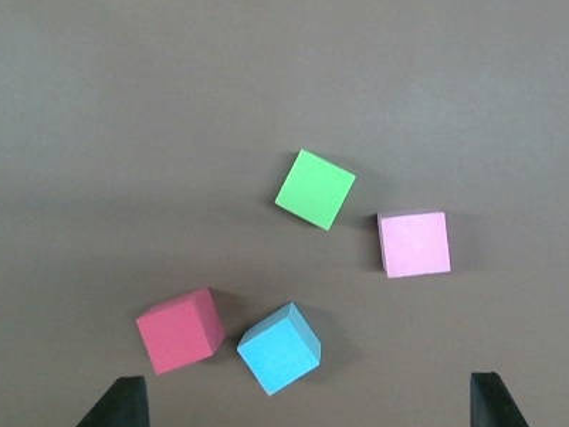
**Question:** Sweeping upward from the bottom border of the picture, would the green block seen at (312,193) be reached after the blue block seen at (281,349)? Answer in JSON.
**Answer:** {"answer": "yes"}

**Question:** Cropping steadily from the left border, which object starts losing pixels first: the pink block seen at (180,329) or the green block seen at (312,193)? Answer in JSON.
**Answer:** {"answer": "the pink block"}

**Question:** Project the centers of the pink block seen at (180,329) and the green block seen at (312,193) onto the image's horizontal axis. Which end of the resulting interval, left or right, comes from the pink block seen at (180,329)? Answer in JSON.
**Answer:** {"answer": "left"}

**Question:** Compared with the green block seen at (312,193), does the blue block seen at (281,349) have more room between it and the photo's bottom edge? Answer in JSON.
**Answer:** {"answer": "no"}

